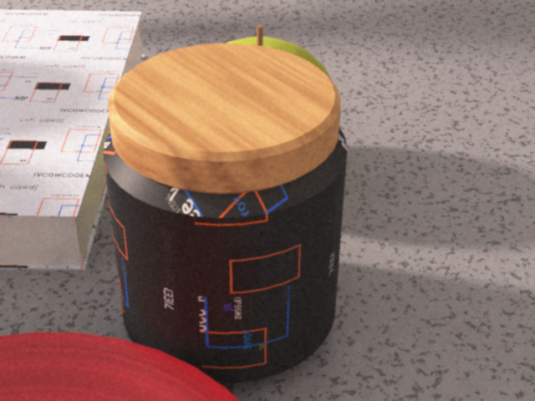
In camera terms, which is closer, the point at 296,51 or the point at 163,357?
the point at 163,357

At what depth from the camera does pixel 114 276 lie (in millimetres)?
360

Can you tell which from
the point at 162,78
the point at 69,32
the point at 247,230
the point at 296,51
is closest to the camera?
the point at 247,230

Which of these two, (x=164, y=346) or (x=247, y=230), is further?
(x=164, y=346)

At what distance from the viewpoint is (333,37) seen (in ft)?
1.78

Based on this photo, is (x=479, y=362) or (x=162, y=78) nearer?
(x=162, y=78)

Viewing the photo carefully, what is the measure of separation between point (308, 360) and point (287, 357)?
0.02 m

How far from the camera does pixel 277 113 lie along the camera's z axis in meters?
0.27

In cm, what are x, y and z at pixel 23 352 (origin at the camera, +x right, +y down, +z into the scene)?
(-8.4, 5.2, 30.3)

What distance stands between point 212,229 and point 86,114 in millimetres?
165

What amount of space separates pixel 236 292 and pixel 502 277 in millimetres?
133

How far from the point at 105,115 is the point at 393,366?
17.9cm

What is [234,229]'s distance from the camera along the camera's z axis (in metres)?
0.27

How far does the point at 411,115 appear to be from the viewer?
466mm

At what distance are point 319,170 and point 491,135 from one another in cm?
20.0

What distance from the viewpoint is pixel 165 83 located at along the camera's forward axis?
28.9 centimetres

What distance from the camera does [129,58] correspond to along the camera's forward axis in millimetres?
472

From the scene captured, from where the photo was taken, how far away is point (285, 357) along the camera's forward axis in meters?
0.31

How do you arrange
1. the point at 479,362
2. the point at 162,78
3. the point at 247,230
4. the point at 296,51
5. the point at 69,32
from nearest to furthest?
1. the point at 247,230
2. the point at 162,78
3. the point at 479,362
4. the point at 296,51
5. the point at 69,32

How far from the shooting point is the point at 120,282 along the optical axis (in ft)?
1.02

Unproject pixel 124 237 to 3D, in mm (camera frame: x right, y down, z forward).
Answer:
(-47, 12, 289)

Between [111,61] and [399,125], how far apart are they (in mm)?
152

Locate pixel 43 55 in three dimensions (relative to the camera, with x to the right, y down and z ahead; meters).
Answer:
(-0.116, -0.075, 0.457)
